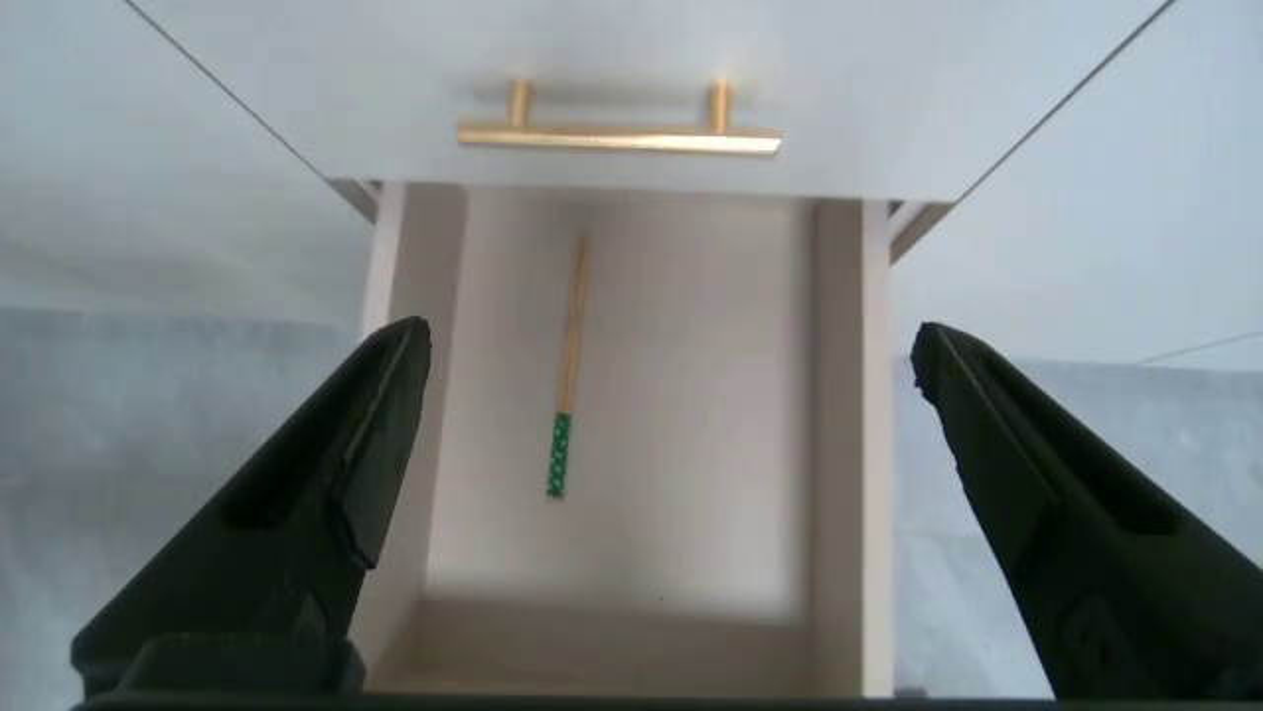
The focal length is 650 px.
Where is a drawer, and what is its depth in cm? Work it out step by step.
Location: (900, 87)
Endpoints: (241, 100), (1060, 100)
Size in the image = 1060 − 241 = 819 px
Actual size ≈ 38.0 cm
Distance = focal length × actual size ÷ size in the image = 650 × 38.0 ÷ 819 = 30.2 cm
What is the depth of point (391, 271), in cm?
45.7
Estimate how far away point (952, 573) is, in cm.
91.4
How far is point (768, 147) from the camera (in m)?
0.307
